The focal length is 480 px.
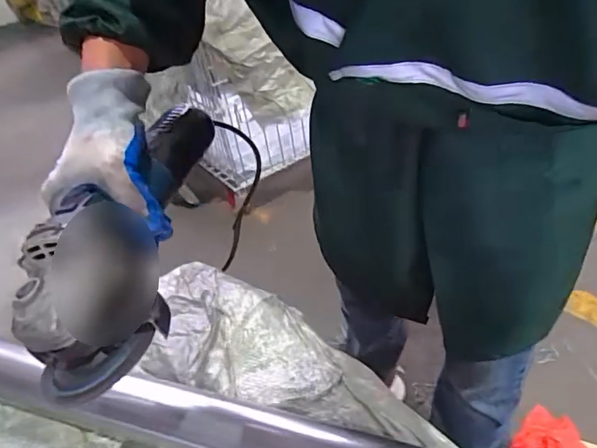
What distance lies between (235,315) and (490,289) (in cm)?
30.9

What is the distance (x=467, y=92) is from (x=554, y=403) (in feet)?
3.450

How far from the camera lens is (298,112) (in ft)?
5.158

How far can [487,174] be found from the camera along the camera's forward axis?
488 mm

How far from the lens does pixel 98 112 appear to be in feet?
1.329

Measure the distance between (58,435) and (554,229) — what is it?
1.823 ft

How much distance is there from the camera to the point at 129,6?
1.384 feet

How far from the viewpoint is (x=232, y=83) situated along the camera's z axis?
4.877 ft

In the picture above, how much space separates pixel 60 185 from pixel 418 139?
0.333 m

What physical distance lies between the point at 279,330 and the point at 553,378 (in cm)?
86.3

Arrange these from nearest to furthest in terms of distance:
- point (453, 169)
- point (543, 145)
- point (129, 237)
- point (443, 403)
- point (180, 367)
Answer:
point (129, 237) → point (543, 145) → point (453, 169) → point (180, 367) → point (443, 403)

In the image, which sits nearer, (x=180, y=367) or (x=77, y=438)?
(x=77, y=438)

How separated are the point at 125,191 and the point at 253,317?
25.2 cm

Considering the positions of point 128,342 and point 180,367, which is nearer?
point 128,342

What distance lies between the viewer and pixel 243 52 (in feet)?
4.740

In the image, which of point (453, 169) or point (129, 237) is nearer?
point (129, 237)

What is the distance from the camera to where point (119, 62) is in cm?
42.8

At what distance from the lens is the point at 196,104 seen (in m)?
1.584

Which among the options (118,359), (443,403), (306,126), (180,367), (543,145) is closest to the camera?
(118,359)

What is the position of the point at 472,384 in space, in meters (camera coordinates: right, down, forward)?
(0.236, 0.217, 0.633)

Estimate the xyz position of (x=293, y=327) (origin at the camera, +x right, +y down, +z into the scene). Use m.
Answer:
(-0.005, 0.122, 0.570)

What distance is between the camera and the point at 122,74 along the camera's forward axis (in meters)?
0.420

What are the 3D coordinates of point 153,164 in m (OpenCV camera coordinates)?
(-0.127, -0.052, 0.443)
